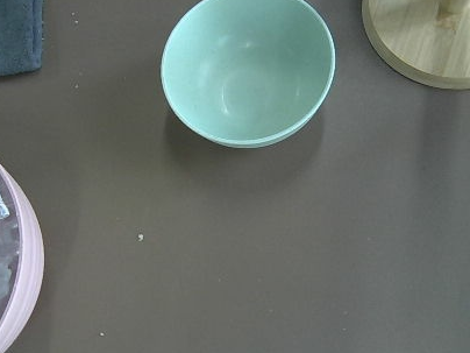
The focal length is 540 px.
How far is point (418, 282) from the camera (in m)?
0.404
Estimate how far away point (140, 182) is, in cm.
46.2
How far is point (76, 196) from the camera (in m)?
0.468
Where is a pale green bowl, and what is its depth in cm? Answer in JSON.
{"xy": [247, 63], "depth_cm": 46.3}
